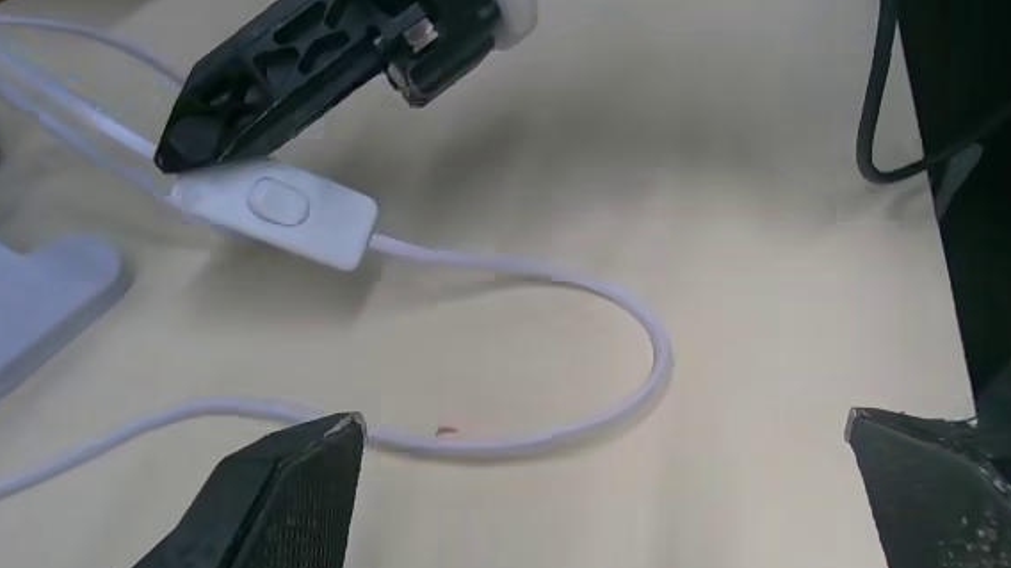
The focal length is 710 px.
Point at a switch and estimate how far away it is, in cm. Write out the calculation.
Position in the image: (276, 202)
Edges: (249, 191), (307, 215)
Size in the image = √((307 - 249)² + (215 - 191)²) = 63 px
Real size ≈ 1.9 cm
Depth = focal length × real size / size in the image = 710 × 1.9 / 63 = 21.4 cm
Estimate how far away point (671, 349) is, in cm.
23.5
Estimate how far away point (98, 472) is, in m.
0.198
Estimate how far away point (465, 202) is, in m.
0.285
